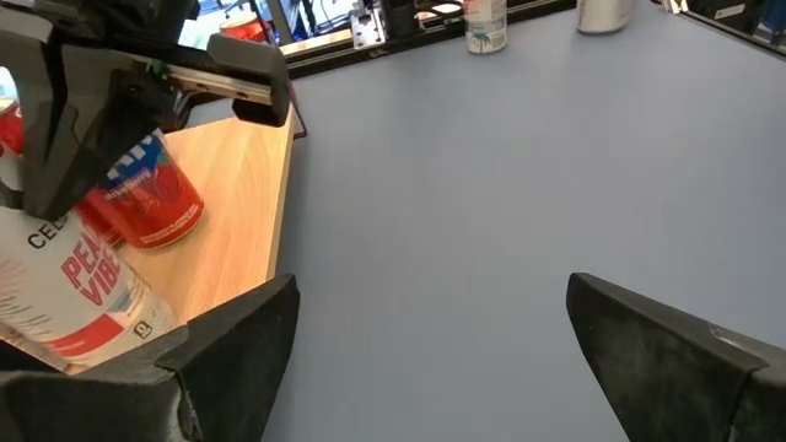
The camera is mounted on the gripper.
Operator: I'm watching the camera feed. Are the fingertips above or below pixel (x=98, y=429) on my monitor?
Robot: above
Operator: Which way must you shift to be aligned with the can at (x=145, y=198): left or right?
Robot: left
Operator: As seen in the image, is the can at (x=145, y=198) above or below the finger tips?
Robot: above
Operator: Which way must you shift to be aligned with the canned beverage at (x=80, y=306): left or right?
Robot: left
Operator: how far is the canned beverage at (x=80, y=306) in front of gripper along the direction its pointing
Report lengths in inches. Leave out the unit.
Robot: 3.3
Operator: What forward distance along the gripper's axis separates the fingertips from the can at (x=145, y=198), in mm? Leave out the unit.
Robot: 192
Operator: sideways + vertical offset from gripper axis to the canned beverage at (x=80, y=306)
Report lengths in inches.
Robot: left: 7.0 / down: 2.2
